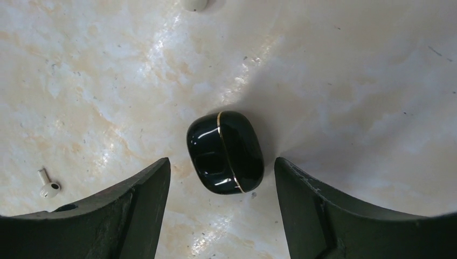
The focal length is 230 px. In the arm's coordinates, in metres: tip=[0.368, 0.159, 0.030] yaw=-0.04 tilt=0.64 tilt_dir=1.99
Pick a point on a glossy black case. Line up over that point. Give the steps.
Glossy black case: pixel (222, 142)
Where the gripper would land: (222, 163)
Offset right in the picture ≈ 0.004 m
Offset up in the picture ≈ 0.018 m
Picture right, in the arm's axes = (cos(yaw), sin(yaw)) = (cos(-0.04), sin(-0.04)) = (0.999, -0.040)
Picture up, in the arm's axes = (-sin(yaw), cos(yaw)) = (0.040, 0.999)
Move = offset right * picture right + offset up * picture up = 0.004 * (0.999, -0.040) + 0.018 * (0.040, 0.999) = (0.005, 0.018) m
New position = tip + move = (0.368, 0.159) + (0.005, 0.018) = (0.373, 0.177) m
Distance to move = sqrt(0.005^2 + 0.018^2) = 0.019 m
Lined up before moving (within 0.02 m)? 0.019 < 0.02, so yes
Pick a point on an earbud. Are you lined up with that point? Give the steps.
Earbud: pixel (49, 191)
Where the gripper would land: (222, 163)
Offset right in the picture ≈ -0.193 m
Offset up in the picture ≈ -0.067 m
Picture right, in the arm's axes = (cos(yaw), sin(yaw)) = (cos(-0.04), sin(-0.04)) = (0.999, -0.040)
Picture up, in the arm's axes = (-sin(yaw), cos(yaw)) = (0.040, 0.999)
Move = offset right * picture right + offset up * picture up = -0.193 * (0.999, -0.040) + (-0.067) * (0.040, 0.999) = (-0.195, -0.059) m
New position = tip + move = (0.368, 0.159) + (-0.195, -0.059) = (0.173, 0.100) m
Distance to move = sqrt((-0.195)^2 + (-0.059)^2) = 0.204 m
Lined up (within 0.02 m)? 0.204 >= 0.02, so no
